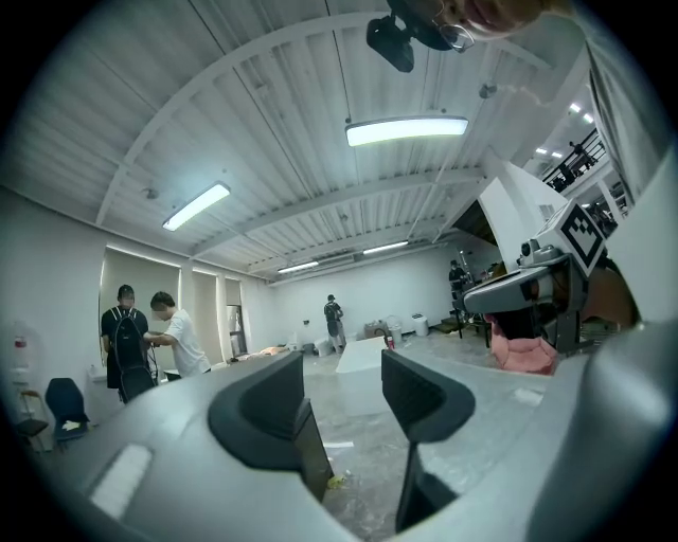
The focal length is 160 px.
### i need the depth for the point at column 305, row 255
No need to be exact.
In this image, the depth of the point at column 305, row 255 is roughly 3.9 metres.

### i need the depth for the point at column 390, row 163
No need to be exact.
In this image, the depth of the point at column 390, row 163 is roughly 1.8 metres.

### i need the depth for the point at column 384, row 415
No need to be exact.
In this image, the depth of the point at column 384, row 415 is roughly 1.3 metres.

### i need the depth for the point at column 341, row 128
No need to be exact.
In this image, the depth of the point at column 341, row 128 is roughly 1.2 metres.

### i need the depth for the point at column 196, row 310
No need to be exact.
In this image, the depth of the point at column 196, row 310 is roughly 2.6 metres.

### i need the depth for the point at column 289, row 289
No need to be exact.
In this image, the depth of the point at column 289, row 289 is roughly 5.3 metres.

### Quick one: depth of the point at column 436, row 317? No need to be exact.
From where the picture was taken, the point at column 436, row 317 is about 4.4 metres away.

